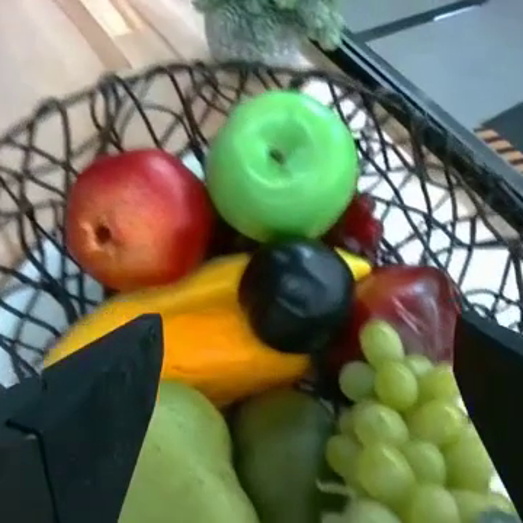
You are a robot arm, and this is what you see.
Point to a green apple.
(281, 160)
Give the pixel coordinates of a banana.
(182, 337)
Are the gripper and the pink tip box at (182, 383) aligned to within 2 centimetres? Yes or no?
no pink tip box in this image
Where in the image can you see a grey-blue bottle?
no grey-blue bottle in this image
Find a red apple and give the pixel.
(138, 218)
